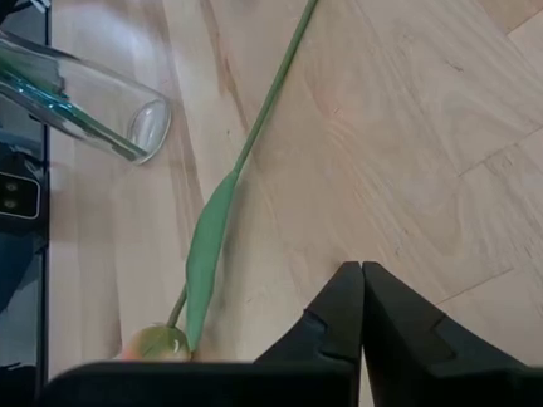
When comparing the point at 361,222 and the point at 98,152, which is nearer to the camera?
the point at 361,222

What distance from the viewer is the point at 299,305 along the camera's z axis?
0.202 meters

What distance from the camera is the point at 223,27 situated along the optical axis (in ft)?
1.040

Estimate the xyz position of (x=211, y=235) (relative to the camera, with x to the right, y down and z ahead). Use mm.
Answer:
(-33, 18, 234)

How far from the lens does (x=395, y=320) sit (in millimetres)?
70

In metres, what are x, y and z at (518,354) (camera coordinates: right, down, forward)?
(0.090, 0.055, 0.136)

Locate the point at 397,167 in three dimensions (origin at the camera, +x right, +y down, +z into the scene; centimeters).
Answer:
(6.0, -1.7, 18.6)

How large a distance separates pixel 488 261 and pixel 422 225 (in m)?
0.032

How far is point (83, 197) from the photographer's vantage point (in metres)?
0.372

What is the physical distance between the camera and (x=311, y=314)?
72mm

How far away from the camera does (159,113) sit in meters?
0.332

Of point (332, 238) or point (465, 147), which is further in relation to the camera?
point (332, 238)

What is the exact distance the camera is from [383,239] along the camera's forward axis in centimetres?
18.2

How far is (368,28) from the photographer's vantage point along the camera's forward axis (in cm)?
22.1

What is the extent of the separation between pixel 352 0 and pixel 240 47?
0.090m

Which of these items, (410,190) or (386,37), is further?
(386,37)

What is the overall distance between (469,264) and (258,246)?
11.4 cm

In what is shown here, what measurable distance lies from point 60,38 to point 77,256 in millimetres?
310

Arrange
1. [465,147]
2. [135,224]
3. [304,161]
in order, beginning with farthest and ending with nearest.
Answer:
1. [135,224]
2. [304,161]
3. [465,147]

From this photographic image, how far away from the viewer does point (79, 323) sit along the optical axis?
321 mm

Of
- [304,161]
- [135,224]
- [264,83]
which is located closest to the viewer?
[304,161]

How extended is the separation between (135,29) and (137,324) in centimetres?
27.9

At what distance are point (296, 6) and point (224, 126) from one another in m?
0.093
